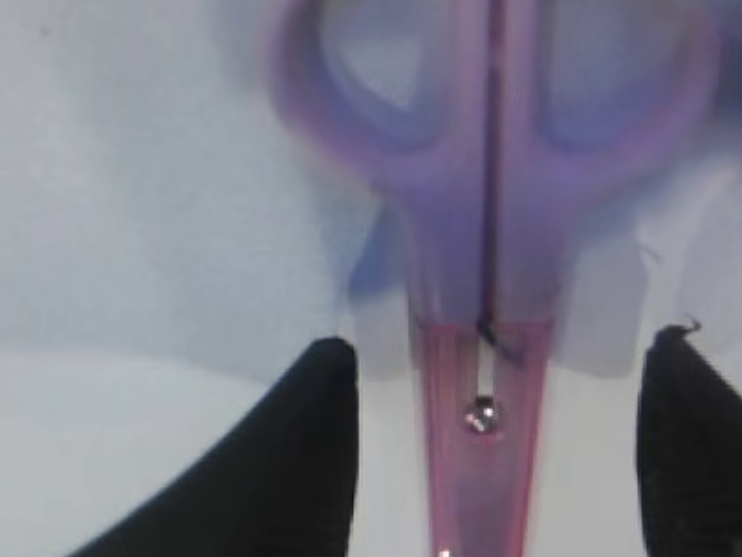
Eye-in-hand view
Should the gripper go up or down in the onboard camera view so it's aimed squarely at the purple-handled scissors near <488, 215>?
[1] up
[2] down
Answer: 1
